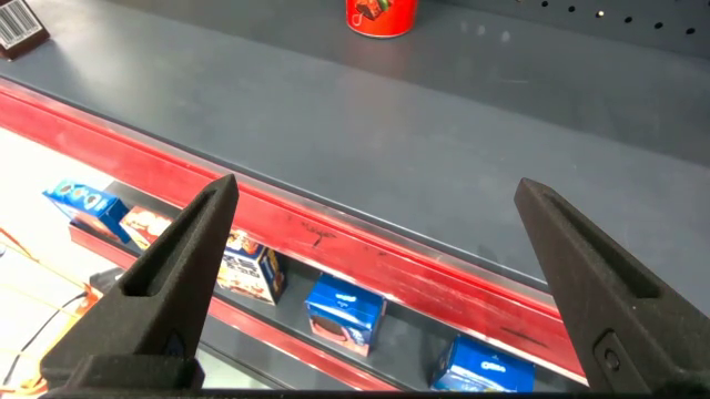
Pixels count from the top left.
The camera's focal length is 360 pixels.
depth reading for the spot at pixel x=143, y=140	11.4 inches
the spot at pixel x=627, y=165 camera distance	11.5 inches
distance camera to the spot at pixel x=570, y=174	11.1 inches
the spot at pixel x=682, y=200 z distance from camera	10.8 inches
the spot at pixel x=377, y=94 z-depth	12.8 inches
the spot at pixel x=468, y=54 distance from lens	14.5 inches
